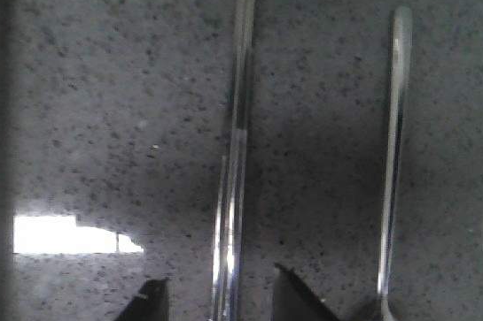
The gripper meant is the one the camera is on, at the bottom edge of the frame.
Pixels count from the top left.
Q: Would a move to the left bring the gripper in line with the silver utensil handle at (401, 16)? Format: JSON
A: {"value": false}
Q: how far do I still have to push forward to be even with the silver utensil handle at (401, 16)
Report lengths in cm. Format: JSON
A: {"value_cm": 11.5}
